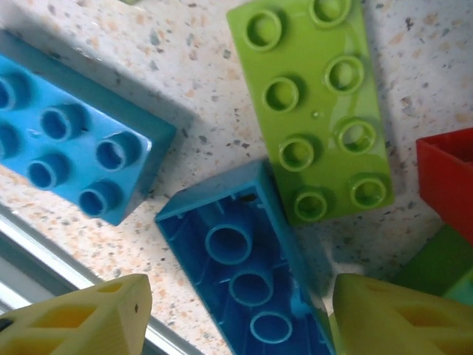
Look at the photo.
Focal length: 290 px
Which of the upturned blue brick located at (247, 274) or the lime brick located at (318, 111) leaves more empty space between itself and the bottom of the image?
the lime brick
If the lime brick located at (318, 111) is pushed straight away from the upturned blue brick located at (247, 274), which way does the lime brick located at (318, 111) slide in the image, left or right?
right
